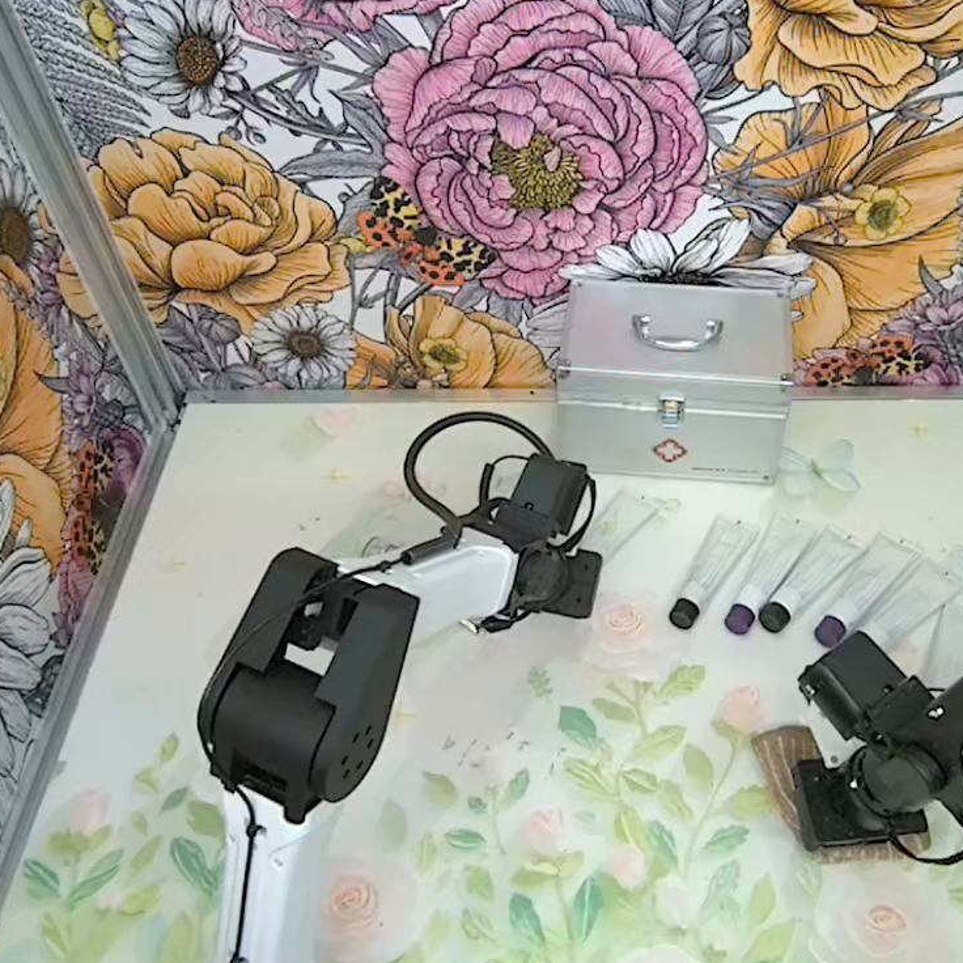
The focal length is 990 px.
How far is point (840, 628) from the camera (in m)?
1.00
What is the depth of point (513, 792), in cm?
91.2
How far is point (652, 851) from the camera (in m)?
0.88
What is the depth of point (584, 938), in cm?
83.4
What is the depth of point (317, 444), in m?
1.21
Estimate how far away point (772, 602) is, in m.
1.02
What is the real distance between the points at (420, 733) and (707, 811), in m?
0.28
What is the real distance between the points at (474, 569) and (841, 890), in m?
0.45
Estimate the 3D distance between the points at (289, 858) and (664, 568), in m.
0.56
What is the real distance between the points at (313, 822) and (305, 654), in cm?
10.0
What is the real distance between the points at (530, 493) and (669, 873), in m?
0.35
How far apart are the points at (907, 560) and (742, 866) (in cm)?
38.7
